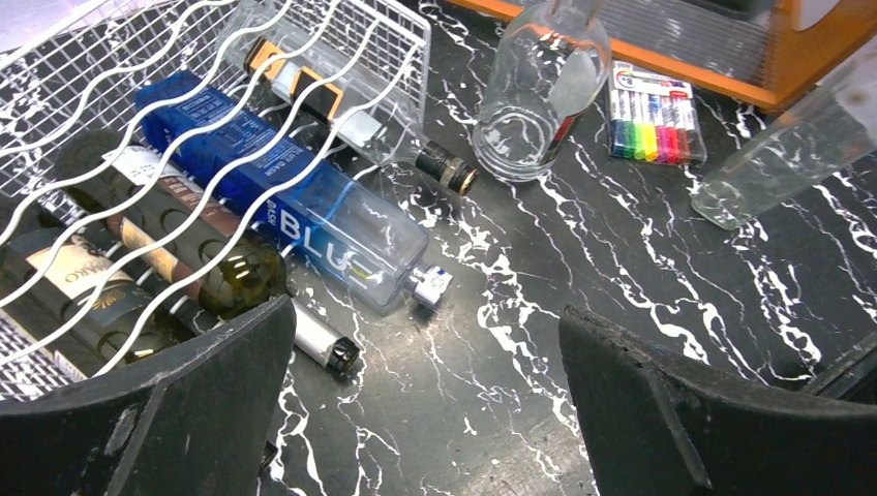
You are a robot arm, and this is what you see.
(1) As pictured, is the round labelled bottle at <549, 71> to the right or the left of the gripper fingers?
Solution: Right.
(2) In the wrist camera image, does the round labelled bottle at <549, 71> need to be moved right or left to be at the dark bottle at <92, 341>?
Solution: Left.
(3) As seen in the frame, on which horizontal side of the wine bottle at <382, 131> are the fingertips?
Solution: Right.
(4) Would moving the gripper left take it away from the blue bottle at <357, 237>? (Y/N)
Solution: N.
